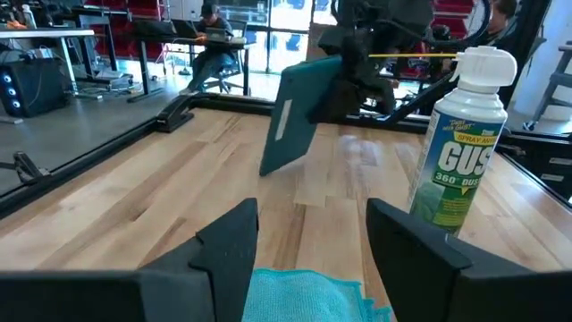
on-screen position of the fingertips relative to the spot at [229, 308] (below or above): Above
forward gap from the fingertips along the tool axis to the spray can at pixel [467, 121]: 170 mm
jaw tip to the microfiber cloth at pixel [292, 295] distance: 180 mm
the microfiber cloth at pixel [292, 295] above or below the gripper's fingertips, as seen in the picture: Below
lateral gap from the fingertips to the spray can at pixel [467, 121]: Right: 157 mm
